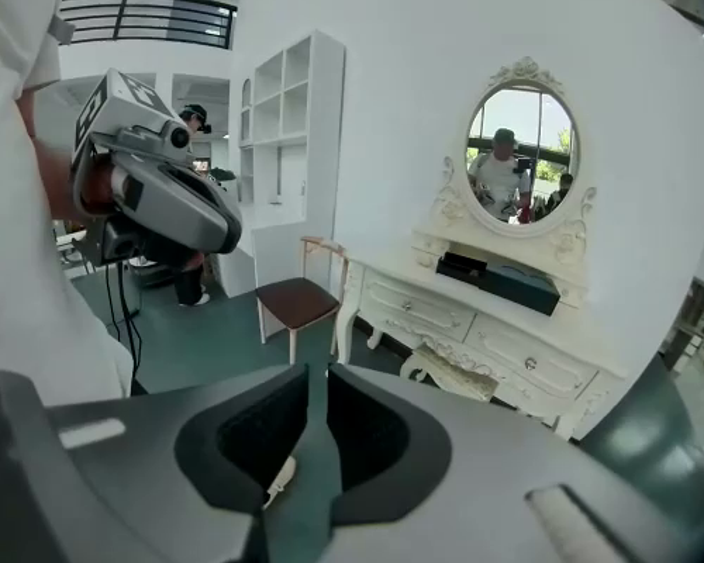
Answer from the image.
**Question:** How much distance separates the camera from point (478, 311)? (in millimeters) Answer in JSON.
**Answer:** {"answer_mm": 648}

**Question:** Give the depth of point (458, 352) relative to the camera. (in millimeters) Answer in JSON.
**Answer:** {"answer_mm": 708}

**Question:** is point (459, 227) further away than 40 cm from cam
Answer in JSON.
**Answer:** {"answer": true}

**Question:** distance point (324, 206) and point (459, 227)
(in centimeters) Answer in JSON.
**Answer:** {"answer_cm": 89.2}

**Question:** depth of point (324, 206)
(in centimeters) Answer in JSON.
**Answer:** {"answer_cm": 143.3}

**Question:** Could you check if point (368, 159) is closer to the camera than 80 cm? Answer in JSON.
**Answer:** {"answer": false}

